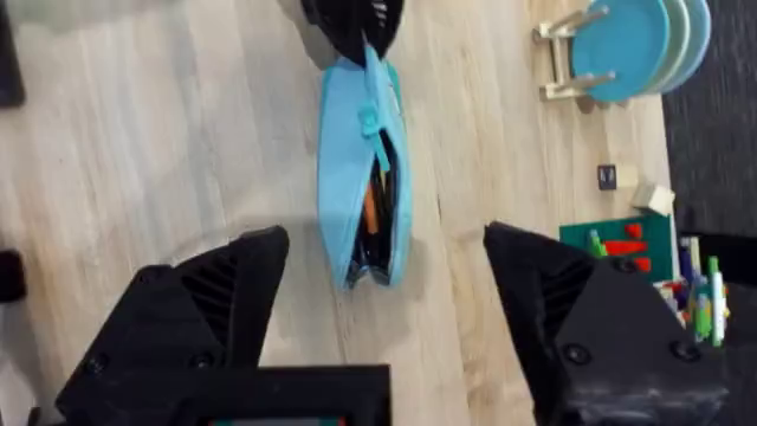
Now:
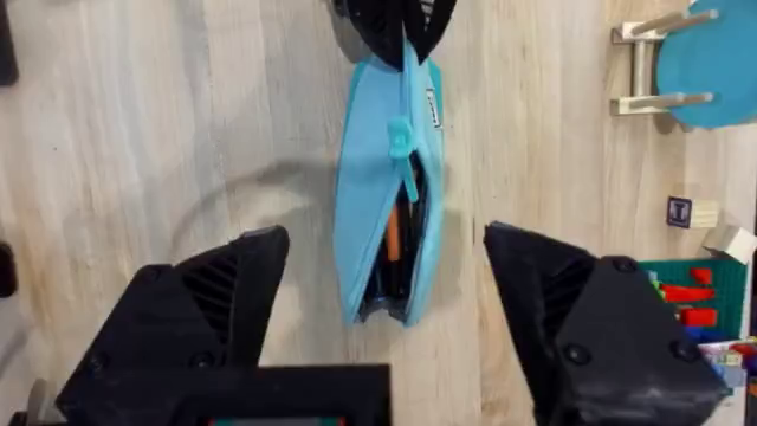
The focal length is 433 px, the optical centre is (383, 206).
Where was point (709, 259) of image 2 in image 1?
[638, 217]
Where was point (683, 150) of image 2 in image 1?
[603, 125]
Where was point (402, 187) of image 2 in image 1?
[375, 159]
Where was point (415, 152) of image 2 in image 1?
[384, 129]
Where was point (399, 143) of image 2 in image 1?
[369, 123]
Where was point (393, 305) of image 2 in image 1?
[376, 274]
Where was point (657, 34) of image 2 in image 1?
[568, 31]
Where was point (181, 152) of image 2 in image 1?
[176, 155]
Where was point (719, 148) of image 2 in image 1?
[632, 121]
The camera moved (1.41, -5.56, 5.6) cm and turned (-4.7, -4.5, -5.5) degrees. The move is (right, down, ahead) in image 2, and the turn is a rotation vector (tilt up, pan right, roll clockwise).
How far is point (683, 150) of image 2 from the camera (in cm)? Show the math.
Same point in image 1: (603, 125)
Lens distortion: small
Without the rotation = (603, 125) rotated by (4.7, 4.5, 5.5) degrees = (661, 108)
Shift in y = 108 - 150 = -42 px
Pixels from centre = 108 - 206 = -98 px
Depth = (focal length * move down - pixels from centre * move ahead) / shift = (433 * (-5.56) - (-98) * 5.6) / (-42) = (-2407.48 - (-548.8)) / (-42) = -1858.68 / (-42) = 44.3 cm
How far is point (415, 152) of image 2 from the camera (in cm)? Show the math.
Same point in image 1: (384, 129)
Lens distortion: small
Without the rotation = (384, 129) rotated by (4.7, 4.5, 5.5) degrees = (428, 93)
Shift in y = 93 - 152 = -59 px
Pixels from centre = 93 - 206 = -113 px
Depth = (focal length * move down - pixels from centre * move ahead) / shift = (433 * (-5.56) - (-113) * 5.6) / (-59) = (-2407.48 - (-632.8)) / (-59) = -1774.68 / (-59) = 30.1 cm
